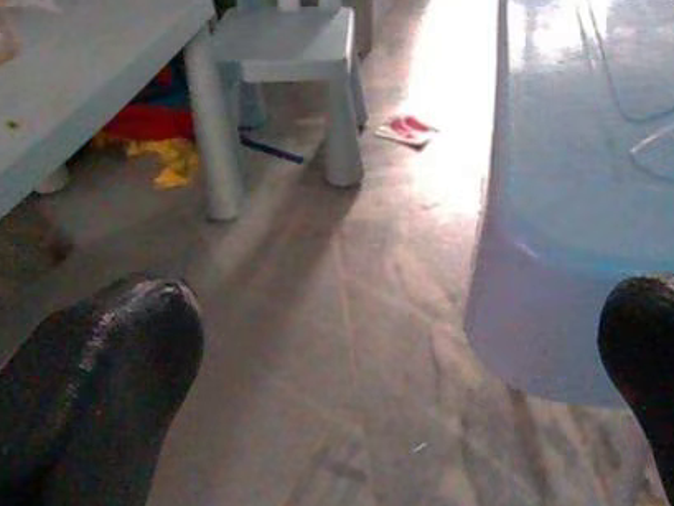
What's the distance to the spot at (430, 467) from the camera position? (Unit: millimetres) 921
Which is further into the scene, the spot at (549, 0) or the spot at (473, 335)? spot at (549, 0)
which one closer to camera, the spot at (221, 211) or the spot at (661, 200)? spot at (661, 200)
